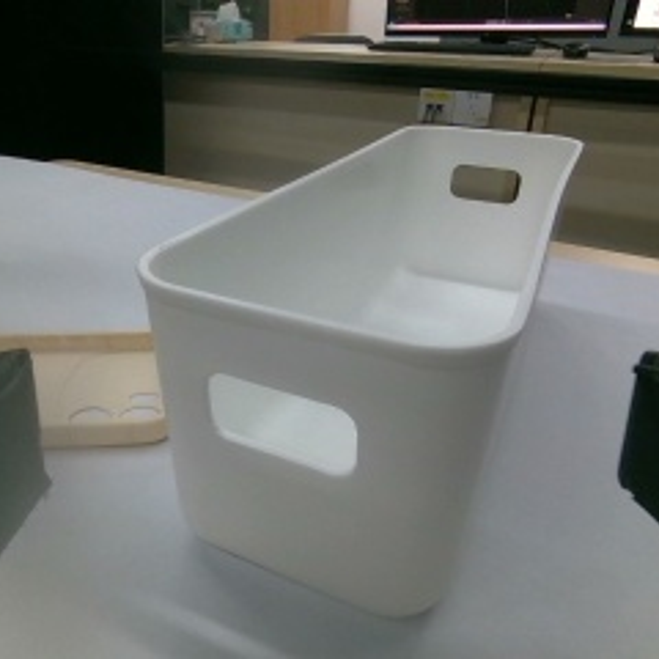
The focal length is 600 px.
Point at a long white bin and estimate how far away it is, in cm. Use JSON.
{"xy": [341, 300], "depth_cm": 31.0}
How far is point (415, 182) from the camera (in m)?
0.37
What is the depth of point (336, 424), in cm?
25.7
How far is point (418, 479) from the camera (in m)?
0.14
